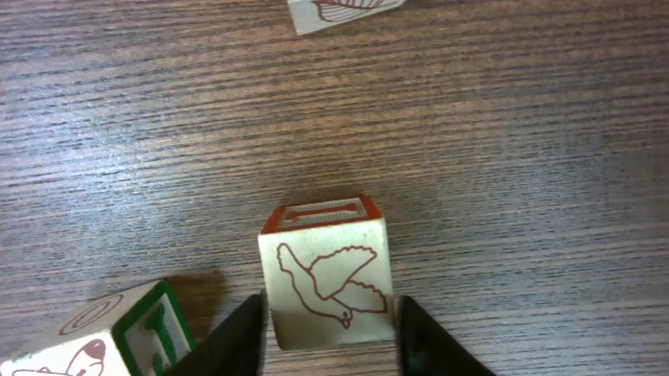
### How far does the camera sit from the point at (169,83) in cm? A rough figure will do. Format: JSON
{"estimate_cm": 11}

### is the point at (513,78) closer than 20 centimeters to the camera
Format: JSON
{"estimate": true}

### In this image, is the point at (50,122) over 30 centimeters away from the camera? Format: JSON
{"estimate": false}

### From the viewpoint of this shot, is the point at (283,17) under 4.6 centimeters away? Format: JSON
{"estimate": false}

